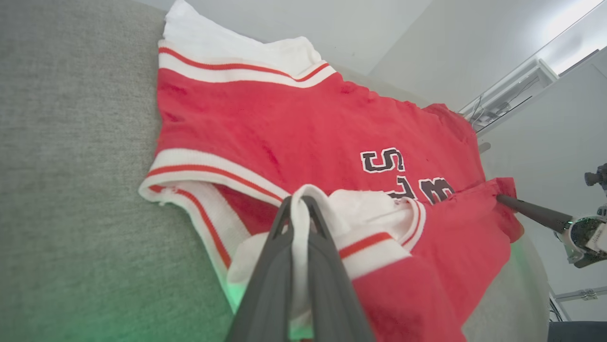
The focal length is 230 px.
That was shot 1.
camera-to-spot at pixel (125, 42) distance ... 16.8 centimetres
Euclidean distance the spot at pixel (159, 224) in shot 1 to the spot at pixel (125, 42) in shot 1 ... 14.9 centimetres
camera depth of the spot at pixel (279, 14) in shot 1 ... 39.1 centimetres
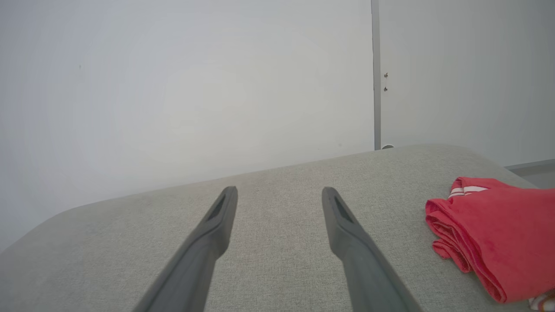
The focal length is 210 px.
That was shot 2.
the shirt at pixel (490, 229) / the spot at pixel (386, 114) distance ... 48.4 centimetres
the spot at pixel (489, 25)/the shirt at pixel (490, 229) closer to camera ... the shirt at pixel (490, 229)
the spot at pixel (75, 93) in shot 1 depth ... 12.5 centimetres
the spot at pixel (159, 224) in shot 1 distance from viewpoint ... 10.7 centimetres
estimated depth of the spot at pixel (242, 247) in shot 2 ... 28.6 centimetres
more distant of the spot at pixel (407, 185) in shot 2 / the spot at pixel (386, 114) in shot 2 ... the spot at pixel (386, 114) in shot 2
